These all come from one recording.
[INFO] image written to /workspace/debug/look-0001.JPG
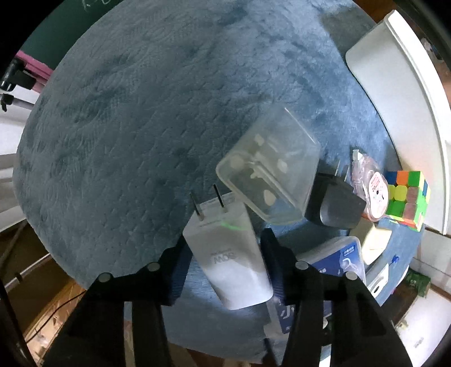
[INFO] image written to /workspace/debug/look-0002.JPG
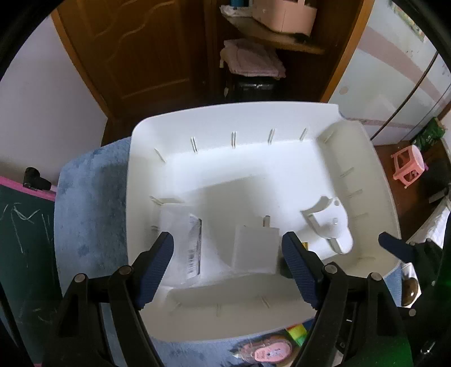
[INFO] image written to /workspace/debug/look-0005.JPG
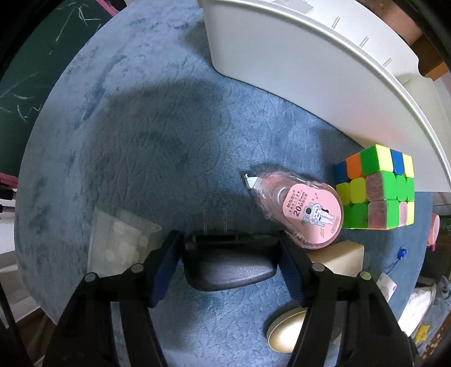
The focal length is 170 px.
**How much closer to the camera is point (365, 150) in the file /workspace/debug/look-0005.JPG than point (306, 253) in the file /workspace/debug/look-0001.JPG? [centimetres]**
4.1 cm

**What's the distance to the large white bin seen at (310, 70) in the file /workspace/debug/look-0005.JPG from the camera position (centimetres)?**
Approximately 8.2 cm

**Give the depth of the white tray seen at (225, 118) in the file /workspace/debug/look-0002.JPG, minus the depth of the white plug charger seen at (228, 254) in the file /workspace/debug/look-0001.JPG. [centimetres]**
13.2 cm

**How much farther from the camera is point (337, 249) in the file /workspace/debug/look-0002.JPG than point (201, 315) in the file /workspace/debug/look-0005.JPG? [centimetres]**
9.5 cm

